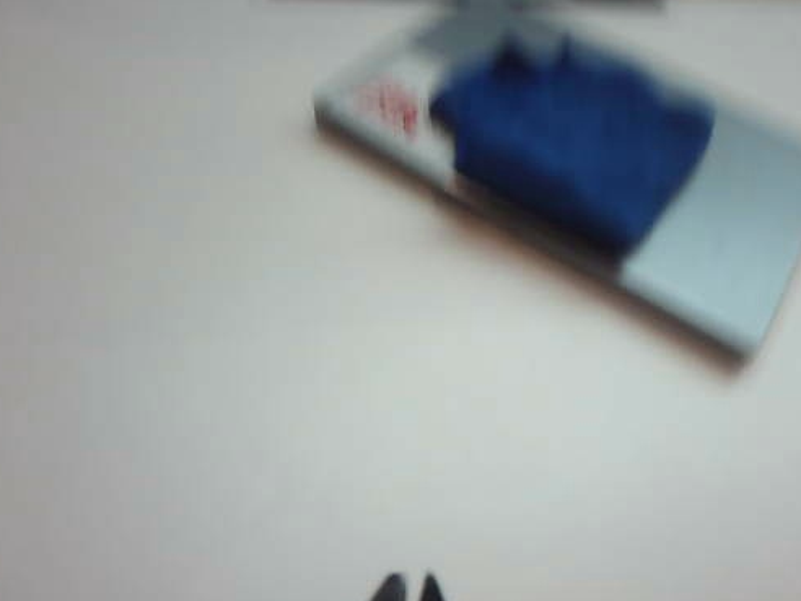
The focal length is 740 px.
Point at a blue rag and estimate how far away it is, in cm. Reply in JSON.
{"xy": [573, 135], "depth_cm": 49.1}
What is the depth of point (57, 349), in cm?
36.7
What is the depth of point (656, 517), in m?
0.366
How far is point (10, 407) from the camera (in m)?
0.343
